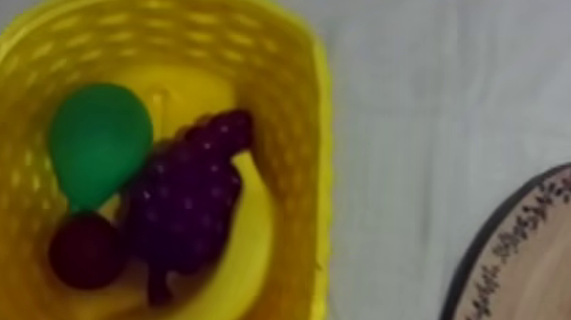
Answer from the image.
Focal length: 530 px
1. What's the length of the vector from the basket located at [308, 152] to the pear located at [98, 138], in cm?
12.3 centimetres or so.
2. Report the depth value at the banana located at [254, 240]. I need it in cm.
About 32.2 centimetres.
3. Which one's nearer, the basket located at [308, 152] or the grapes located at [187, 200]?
The basket is closest.
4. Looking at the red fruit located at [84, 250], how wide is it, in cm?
Somewhere near 4.9 centimetres.
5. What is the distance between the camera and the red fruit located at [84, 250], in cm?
Its depth is about 32.1 centimetres.
